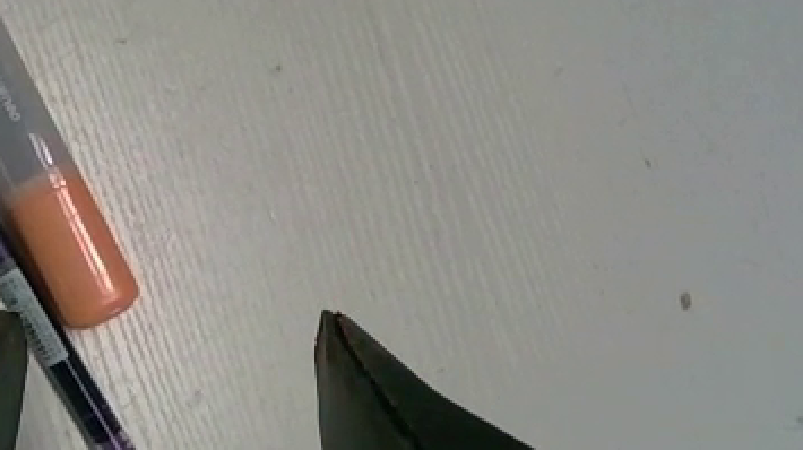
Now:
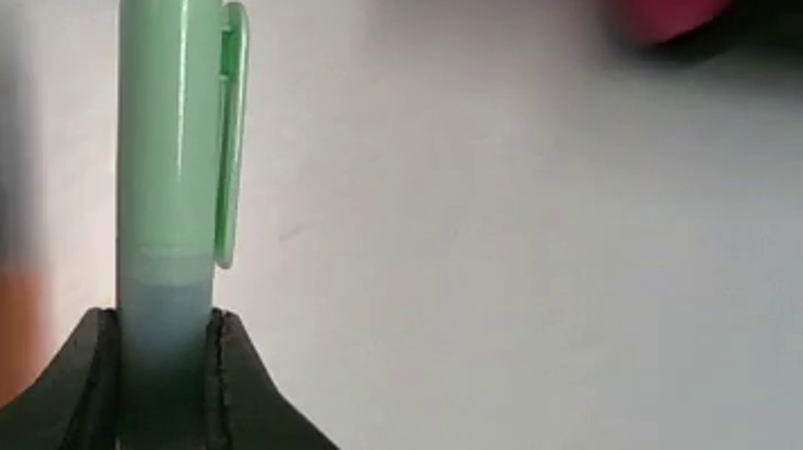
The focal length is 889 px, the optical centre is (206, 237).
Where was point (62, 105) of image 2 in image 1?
[24, 43]
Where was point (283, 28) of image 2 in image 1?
out of view
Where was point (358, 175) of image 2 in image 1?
[298, 12]
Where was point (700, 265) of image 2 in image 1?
out of view
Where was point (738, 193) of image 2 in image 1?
out of view
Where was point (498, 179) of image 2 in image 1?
out of view
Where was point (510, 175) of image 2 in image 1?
out of view
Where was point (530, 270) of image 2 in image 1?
[473, 41]
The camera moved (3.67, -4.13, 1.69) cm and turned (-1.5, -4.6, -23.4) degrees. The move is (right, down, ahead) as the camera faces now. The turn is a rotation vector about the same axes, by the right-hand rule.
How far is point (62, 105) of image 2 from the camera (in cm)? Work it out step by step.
In image 1: (24, 43)
Lens distortion: small
Without the rotation = (24, 43) rotated by (1.5, 4.6, 23.4) degrees = (190, -21)
Disparity in x = 190 - 62 = 128 px
Pixels from centre = 190 - 206 = -16 px
Depth = (focal length × move right - pixels from centre × move ahead) / disparity = (889 × 3.67 - (-16) × 1.69) / 128 = (3262.63 - (-27.04)) / 128 = 3289.67 / 128 = 25.7 cm
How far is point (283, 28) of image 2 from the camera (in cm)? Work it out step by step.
In image 1: out of view, so can't triangulate
Estimated depth ≈ 27.6 cm
